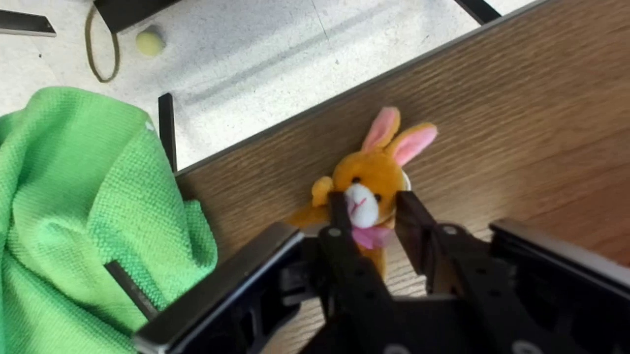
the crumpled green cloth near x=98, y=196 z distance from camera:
18.3 centimeters
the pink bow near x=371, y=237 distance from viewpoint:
17.7 centimeters
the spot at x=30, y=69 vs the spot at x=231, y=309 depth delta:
79.9 centimeters
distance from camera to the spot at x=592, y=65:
19.4 centimeters
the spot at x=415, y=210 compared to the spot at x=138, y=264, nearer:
The spot at x=415, y=210
